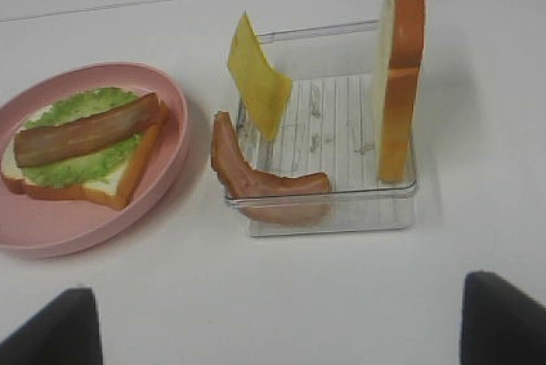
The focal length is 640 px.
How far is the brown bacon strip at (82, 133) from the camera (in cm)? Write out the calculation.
Actual size ≈ 12.1 cm
Endpoints: (14, 154), (158, 111)
Size in the image = sqrt((158 - 14)^2 + (154 - 111)^2) = 150 px
Distance from the camera = focal length * actual size / size in the image = 640 * 12.1 / 150 = 51.6 cm
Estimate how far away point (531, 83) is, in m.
0.521
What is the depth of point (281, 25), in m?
0.633
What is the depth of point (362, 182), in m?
0.486
